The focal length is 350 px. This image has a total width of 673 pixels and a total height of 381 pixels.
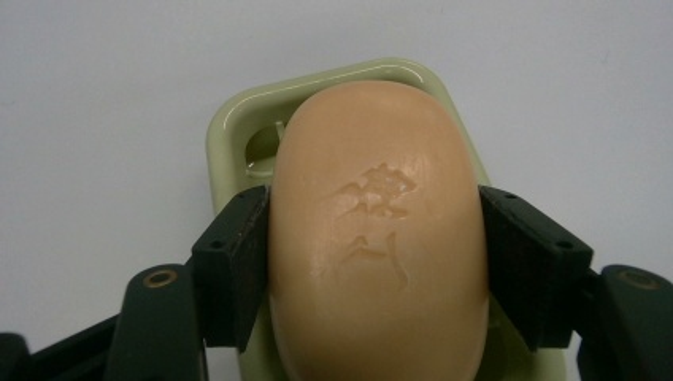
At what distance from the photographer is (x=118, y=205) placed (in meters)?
0.140

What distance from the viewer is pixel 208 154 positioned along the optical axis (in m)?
0.113

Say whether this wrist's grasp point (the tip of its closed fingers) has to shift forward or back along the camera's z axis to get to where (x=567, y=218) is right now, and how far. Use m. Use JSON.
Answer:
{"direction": "forward", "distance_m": 0.021}

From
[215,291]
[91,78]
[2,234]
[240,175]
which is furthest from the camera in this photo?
[91,78]

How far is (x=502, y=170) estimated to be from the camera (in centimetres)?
14.2

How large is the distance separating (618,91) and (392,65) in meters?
0.112

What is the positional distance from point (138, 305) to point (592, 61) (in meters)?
0.201

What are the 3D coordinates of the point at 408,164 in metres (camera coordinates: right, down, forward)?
(0.016, -0.006, 0.075)

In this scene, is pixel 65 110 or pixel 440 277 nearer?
pixel 440 277

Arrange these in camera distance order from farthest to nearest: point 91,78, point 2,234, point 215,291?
point 91,78 → point 2,234 → point 215,291

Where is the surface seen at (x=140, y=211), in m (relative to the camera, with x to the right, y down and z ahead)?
(-0.079, 0.009, 0.139)

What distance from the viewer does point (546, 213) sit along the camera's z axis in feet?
0.444

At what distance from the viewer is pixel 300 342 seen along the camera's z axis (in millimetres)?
71

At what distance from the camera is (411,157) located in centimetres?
7.5

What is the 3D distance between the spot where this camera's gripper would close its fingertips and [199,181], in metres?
0.074

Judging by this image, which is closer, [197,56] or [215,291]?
[215,291]

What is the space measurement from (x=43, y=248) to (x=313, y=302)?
12.8cm

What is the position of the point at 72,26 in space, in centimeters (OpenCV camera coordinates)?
(-13.4, -8.4, 17.4)

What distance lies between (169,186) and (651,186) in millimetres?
197

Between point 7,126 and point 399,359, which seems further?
point 7,126

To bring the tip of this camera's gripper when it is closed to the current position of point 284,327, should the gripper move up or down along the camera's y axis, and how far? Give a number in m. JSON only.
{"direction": "down", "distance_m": 0.022}

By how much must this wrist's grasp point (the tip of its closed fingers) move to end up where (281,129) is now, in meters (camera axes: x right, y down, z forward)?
(-0.030, -0.030, 0.015)

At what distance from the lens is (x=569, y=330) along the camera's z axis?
0.069 metres

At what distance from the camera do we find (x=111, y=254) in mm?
133

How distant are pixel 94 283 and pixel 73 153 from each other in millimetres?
60

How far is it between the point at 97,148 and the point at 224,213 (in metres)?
0.108

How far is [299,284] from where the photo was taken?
71mm
